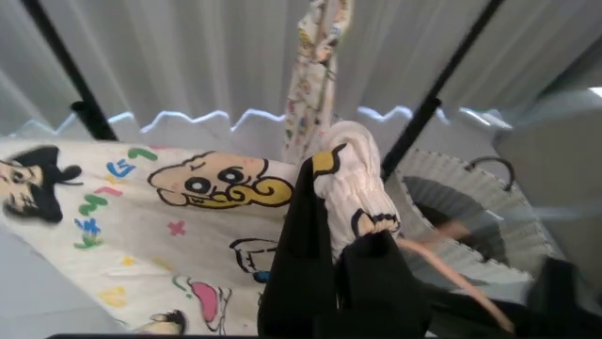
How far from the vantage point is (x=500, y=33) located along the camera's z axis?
4.379 feet

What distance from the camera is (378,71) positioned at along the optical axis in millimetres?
1425

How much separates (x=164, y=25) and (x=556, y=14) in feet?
5.244

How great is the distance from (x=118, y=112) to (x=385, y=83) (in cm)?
127.1

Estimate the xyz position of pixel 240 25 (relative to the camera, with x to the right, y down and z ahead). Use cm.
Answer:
(-21.6, -53.2, 111.2)

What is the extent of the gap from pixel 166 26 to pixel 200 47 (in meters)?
0.137

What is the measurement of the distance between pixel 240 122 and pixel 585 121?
1.553 metres

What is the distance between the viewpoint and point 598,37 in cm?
134.2

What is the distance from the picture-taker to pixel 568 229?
139.7 centimetres

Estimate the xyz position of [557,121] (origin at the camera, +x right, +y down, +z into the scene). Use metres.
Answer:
(1.216, -0.233, 1.422)

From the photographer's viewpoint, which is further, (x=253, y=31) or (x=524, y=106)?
(x=524, y=106)

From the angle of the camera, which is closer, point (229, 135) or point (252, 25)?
point (252, 25)

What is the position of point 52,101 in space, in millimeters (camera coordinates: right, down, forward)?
(-1046, -297, 1275)

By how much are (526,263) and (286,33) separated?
1112 mm

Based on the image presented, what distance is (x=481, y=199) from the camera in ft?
3.492

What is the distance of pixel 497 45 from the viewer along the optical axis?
1.390m

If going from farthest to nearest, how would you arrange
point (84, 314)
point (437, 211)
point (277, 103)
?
1. point (277, 103)
2. point (437, 211)
3. point (84, 314)

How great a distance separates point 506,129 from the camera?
66.07 inches

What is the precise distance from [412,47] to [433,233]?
0.877m

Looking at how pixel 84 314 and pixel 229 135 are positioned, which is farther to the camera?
pixel 229 135

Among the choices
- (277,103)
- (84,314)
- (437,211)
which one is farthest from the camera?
(277,103)

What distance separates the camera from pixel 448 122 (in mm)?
1755

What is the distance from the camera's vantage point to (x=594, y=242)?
1303 millimetres
